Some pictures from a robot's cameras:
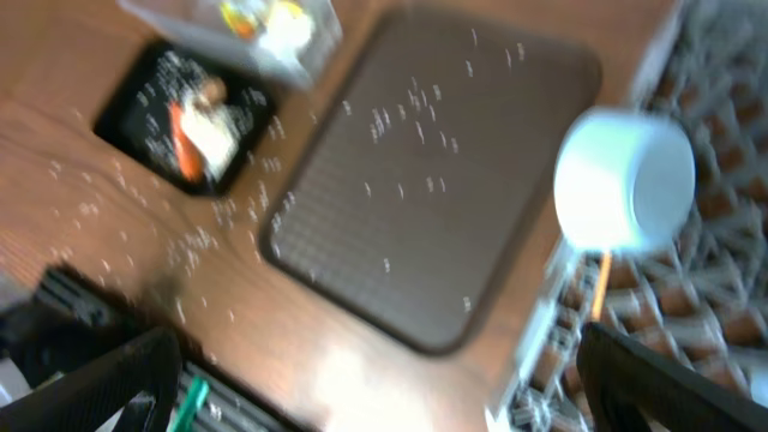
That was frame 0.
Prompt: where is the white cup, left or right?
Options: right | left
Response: right

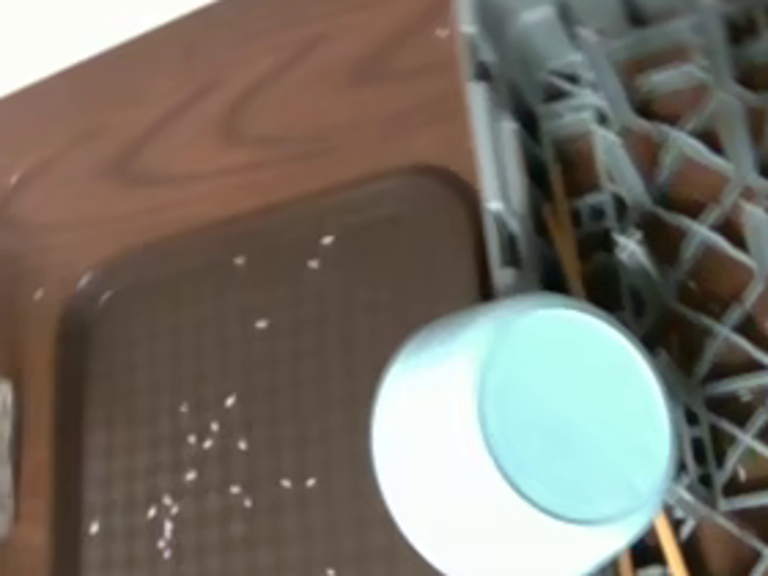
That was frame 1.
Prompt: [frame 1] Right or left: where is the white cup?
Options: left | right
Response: right

